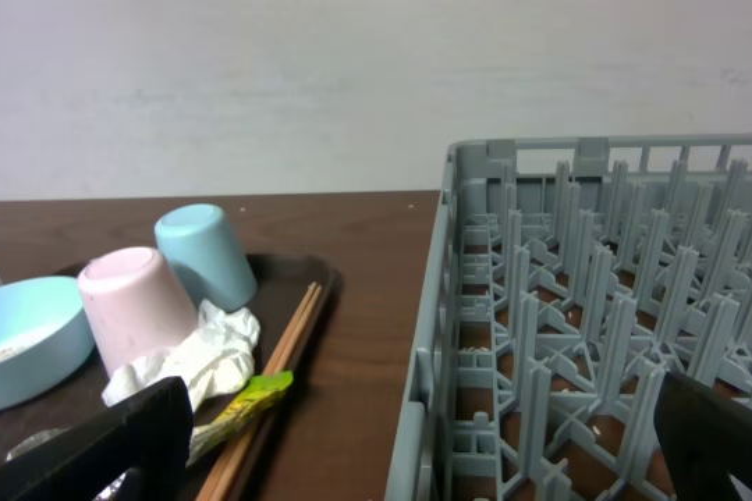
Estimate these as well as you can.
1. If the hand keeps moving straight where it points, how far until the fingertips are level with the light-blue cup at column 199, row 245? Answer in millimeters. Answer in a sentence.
The forward distance from the fingertips along the approach axis to the light-blue cup at column 199, row 245 is 264 millimeters.
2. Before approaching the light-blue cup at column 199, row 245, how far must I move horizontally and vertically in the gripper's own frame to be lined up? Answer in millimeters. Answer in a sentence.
Aligning the claw with the light-blue cup at column 199, row 245 in the gripper's own frame takes 188 millimeters left and 80 millimeters down.
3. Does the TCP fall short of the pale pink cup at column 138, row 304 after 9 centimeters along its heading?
Yes
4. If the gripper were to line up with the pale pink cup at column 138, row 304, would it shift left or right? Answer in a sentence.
From the hand's current position, the pale pink cup at column 138, row 304 is to the left.
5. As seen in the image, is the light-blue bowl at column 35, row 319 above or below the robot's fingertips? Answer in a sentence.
The light-blue bowl at column 35, row 319 appears above the robot's fingertips in the image.
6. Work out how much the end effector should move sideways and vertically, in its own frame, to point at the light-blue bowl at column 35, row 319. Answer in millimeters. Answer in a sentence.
Aligning the claw with the light-blue bowl at column 35, row 319 in the tool frame takes 335 millimeters left and 142 millimeters down.
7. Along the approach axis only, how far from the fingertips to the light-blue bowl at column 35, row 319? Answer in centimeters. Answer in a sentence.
Ignoring sideways offset, the light-blue bowl at column 35, row 319 is ahead of the fingertips along the gripper's axis by 24.7 centimeters.
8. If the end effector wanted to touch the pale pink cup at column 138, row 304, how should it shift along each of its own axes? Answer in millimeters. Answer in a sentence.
In the end effector's own frame, reaching the pale pink cup at column 138, row 304 takes a move of 198 millimeters left, 91 millimeters down and 190 millimeters forward.
